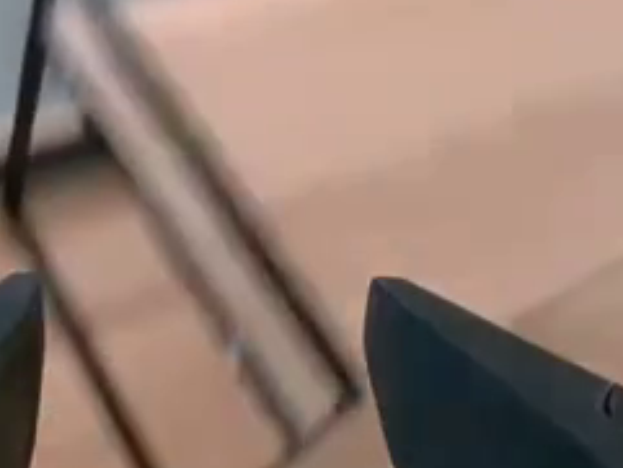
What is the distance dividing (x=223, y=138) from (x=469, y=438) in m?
0.24

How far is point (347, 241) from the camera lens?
12.41 inches

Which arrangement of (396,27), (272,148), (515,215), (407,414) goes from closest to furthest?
(407,414)
(272,148)
(515,215)
(396,27)

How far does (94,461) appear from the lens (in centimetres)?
38.4

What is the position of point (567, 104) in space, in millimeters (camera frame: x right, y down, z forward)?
(112, -59, 402)

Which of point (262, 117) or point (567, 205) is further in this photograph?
point (567, 205)

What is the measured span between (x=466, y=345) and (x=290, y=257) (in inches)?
8.39

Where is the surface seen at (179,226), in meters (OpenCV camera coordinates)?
(-0.048, -0.003, 0.299)

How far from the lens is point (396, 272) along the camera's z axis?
1.033 feet

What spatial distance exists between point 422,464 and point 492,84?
317 mm

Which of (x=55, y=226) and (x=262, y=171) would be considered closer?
(x=262, y=171)

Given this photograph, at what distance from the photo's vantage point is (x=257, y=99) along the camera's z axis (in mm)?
339

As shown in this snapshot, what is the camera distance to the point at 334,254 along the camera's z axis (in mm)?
309

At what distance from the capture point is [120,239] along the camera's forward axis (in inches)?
17.79

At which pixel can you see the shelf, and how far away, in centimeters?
(202, 259), 29.3 centimeters

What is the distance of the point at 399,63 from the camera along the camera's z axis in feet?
1.25

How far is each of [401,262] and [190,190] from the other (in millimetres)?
82

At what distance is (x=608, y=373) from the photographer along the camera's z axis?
525mm
